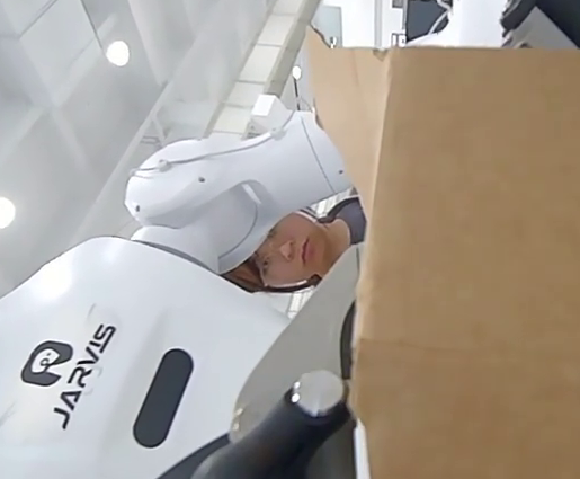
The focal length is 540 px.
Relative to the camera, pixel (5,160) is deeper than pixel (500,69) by 4.60m.
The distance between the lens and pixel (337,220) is 1.00m.
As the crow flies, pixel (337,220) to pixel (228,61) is 6.01m.
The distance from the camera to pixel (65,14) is 4.97m.
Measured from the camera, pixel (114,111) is 5.62m away.
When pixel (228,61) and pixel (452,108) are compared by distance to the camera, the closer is pixel (452,108).
